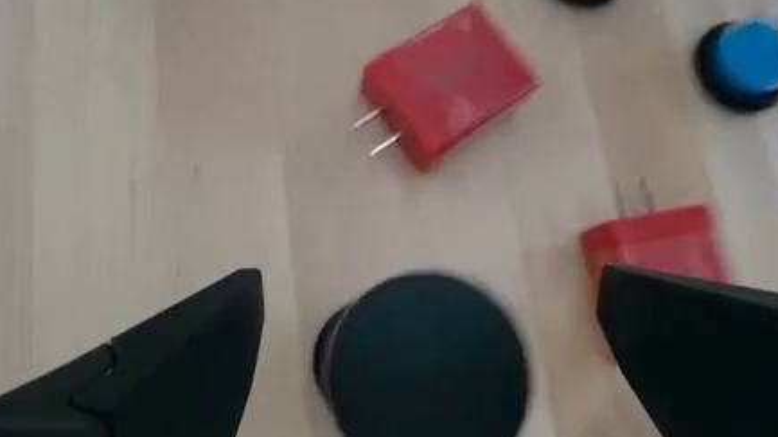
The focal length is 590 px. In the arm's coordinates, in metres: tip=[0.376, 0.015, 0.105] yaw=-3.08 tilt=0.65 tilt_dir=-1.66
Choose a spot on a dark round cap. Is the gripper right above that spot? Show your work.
Dark round cap: at (424, 380)
Where the gripper would land: (418, 308)
Offset right in the picture ≈ 0.001 m
Offset up in the picture ≈ -0.015 m
Picture right, in the arm's axes = (cos(yaw), sin(yaw)) = (cos(-3.08), sin(-3.08)) = (-0.998, -0.062)
Picture up, in the arm's axes = (-sin(yaw), cos(yaw)) = (0.062, -0.998)
Move = offset right × picture right + offset up × picture up = 0.001 × (-0.998, -0.062) + (-0.015) × (0.062, -0.998) = (-0.002, 0.015) m
New position = tip + move = (0.376, 0.015) + (-0.002, 0.015) = (0.374, 0.030) m
Distance to move = √((-0.002)² + 0.015²) = 0.015 m
Lined up (within 0.02 m)? 0.015 < 0.02, so yes
